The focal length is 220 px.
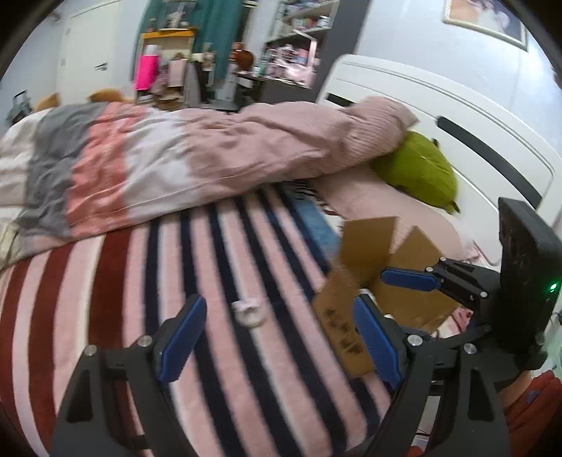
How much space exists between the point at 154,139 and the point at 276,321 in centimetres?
45.8

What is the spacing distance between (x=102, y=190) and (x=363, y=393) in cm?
60.8

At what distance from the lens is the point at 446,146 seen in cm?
58.6

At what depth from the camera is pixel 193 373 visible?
9.09 inches

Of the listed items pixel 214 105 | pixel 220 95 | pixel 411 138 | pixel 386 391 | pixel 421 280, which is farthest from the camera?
pixel 220 95

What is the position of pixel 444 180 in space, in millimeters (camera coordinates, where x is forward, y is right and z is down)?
(521, 522, -183)

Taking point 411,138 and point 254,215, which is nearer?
point 254,215

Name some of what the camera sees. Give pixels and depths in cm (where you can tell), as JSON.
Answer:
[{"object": "box", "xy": [365, 281], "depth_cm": 37.5}, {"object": "white headboard", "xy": [456, 112]}, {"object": "green cushion", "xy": [418, 168], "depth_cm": 55.5}, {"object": "striped bedspread", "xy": [140, 298], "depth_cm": 28.4}]

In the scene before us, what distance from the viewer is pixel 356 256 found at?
308mm

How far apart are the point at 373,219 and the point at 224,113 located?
2.049 feet

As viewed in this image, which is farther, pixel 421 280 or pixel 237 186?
pixel 237 186

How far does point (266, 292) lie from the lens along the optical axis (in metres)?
0.361

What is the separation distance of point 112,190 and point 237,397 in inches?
17.26

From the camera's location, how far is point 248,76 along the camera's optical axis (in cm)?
133.7

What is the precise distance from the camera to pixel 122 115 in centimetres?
40.7

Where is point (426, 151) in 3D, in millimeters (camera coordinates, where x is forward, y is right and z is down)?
(550, 482, -286)

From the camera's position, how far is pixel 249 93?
156.7 centimetres

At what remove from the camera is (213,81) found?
1956 mm
